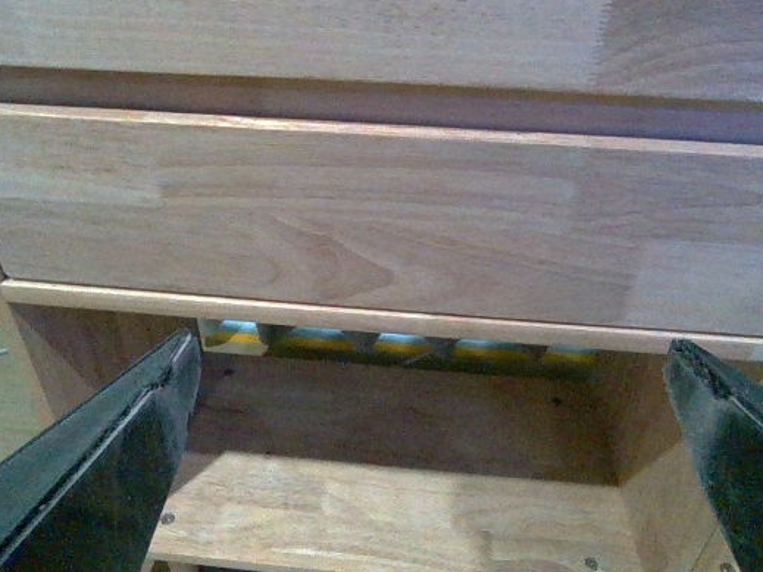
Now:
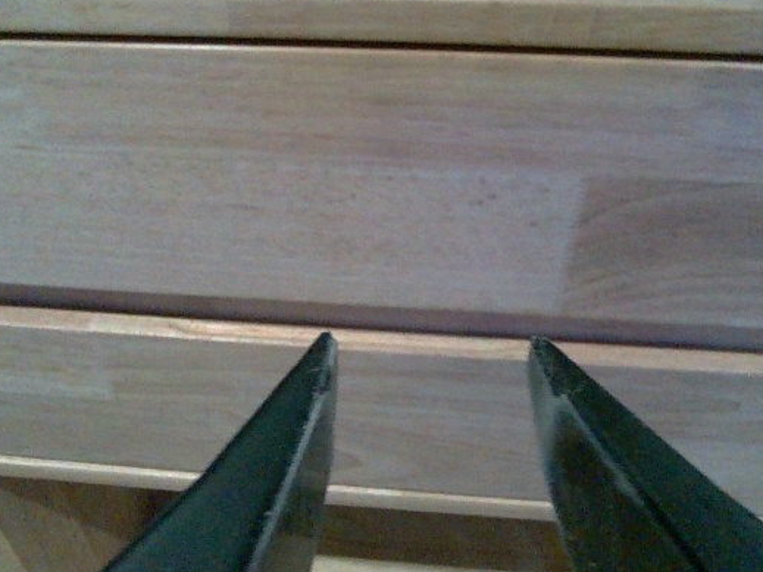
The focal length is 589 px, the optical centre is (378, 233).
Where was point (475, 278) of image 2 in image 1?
[516, 48]
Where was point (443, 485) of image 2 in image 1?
[474, 305]
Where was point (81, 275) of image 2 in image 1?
[144, 56]
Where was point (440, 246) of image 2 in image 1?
[485, 11]
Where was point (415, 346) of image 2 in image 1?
[455, 134]
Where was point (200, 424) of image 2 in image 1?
[243, 234]
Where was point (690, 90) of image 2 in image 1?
out of view
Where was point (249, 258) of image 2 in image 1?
[305, 29]
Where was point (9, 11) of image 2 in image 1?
out of view
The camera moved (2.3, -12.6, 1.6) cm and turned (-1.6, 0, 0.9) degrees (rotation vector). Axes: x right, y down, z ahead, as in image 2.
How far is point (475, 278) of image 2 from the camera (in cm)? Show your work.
In image 1: (516, 48)
Lens distortion: small
With the camera's turn undone = (516, 48) rotated by (1.6, 0, -0.9) degrees = (514, 28)
Parallax in y = 28 - 278 = -250 px
Pixels from centre = 28 - 233 = -205 px
Depth = (focal length · move down - pixels from centre · move ahead) / parallax = (589 · (-12.6) - (-205) · 1.6) / (-250) = (-7421.4 - (-328)) / (-250) = -7093.4 / (-250) = 28.4 cm
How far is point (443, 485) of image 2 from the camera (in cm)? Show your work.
In image 1: (474, 305)
Lens distortion: small
With the camera's turn undone = (474, 305) rotated by (1.6, 0, -0.9) degrees = (475, 287)
Parallax in y = 287 - 485 = -198 px
Pixels from centre = 287 - 233 = 54 px
Depth = (focal length · move down - pixels from centre · move ahead) / parallax = (589 · (-12.6) - 54 · 1.6) / (-198) = (-7421.4 - 86.4) / (-198) = -7507.8 / (-198) = 37.9 cm
